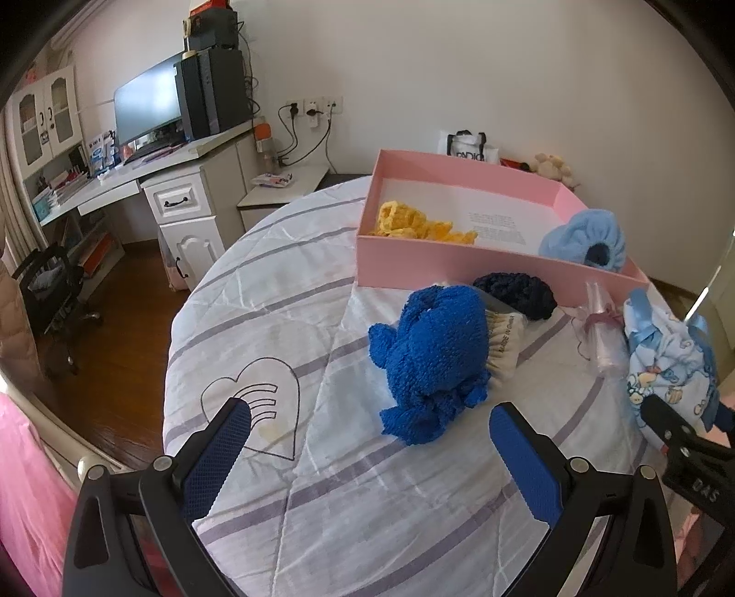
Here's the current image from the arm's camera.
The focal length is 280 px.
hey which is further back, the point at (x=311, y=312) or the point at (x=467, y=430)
the point at (x=311, y=312)
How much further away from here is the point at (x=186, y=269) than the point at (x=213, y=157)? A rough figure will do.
roughly 31 cm
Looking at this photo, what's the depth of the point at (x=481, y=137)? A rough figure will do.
roughly 97 cm
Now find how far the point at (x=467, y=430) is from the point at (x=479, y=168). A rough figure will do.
roughly 38 cm
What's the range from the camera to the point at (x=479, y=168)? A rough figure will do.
roughly 37 cm
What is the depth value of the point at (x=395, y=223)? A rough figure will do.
roughly 21 cm
